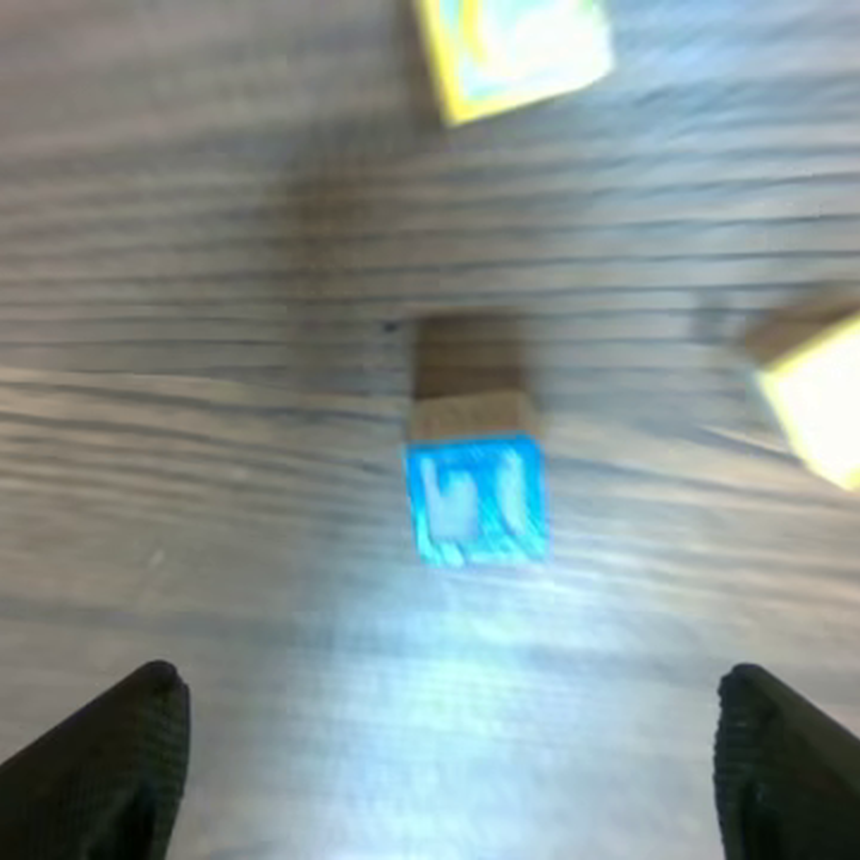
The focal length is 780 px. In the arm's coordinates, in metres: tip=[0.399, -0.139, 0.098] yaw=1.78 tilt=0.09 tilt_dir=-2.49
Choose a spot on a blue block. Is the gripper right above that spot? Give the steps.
Blue block: pixel (474, 476)
Where the gripper would land: (453, 463)
Error right in the picture ≈ 0.003 m
Error up in the picture ≈ -0.003 m
Picture right, in the arm's axes = (cos(yaw), sin(yaw)) = (cos(1.78), sin(1.78)) = (-0.208, 0.978)
Picture up, in the arm's axes = (-sin(yaw), cos(yaw)) = (-0.978, -0.208)
Move = error right × picture right + error up × picture up = 0.003 × (-0.208, 0.978) + (-0.003) × (-0.978, -0.208) = (0.002, 0.004) m
Goal = tip + move = (0.399, -0.139) + (0.002, 0.004) = (0.401, -0.135) m
Length of the move = √(0.002² + 0.004²) = 0.004 m
Lined up (within 0.02 m)? 0.004 < 0.02, so yes
